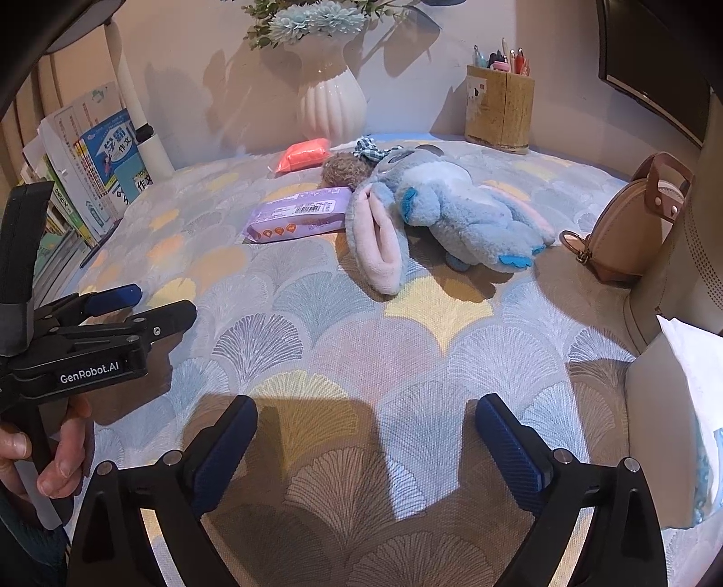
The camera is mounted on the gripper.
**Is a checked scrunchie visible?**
yes

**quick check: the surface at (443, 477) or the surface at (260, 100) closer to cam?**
the surface at (443, 477)

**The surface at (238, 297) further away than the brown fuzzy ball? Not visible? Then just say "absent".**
no

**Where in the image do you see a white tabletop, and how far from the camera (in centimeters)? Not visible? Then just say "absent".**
absent

